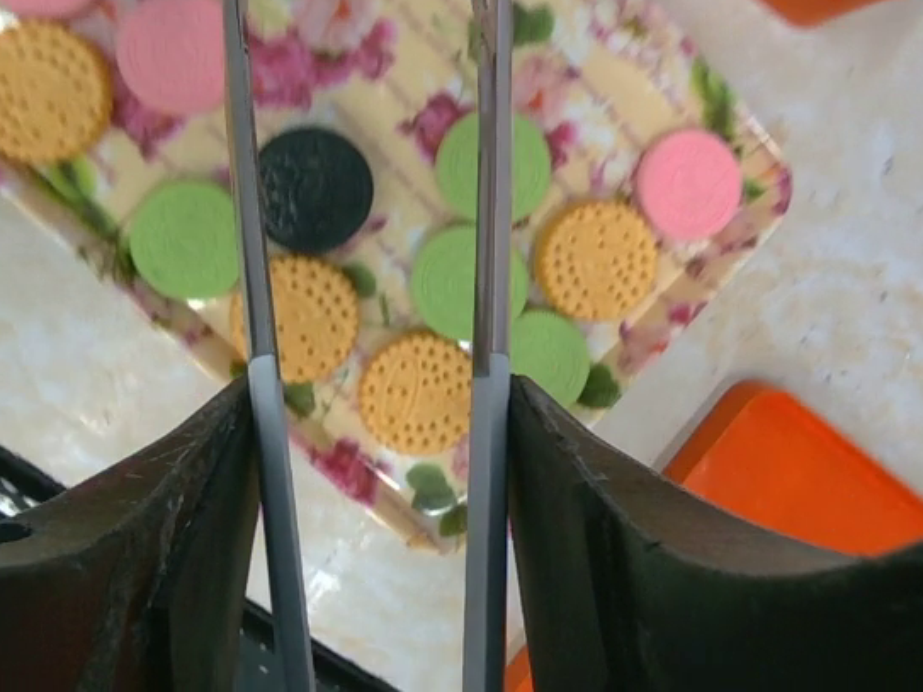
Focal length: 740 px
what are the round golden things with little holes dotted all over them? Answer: they look like round biscuits or crackers.
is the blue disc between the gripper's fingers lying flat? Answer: there's no blue disc there, but there is a black one lying flat between the fingers.
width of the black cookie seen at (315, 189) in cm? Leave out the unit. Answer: 4.0
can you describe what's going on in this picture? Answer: a gripper with two long grey fingers is held over a floral-patterned board or tray covered with round pieces in pink, green, black and golden tan. the tray sits on a pale surface, and there are bright orange objects off to the right.
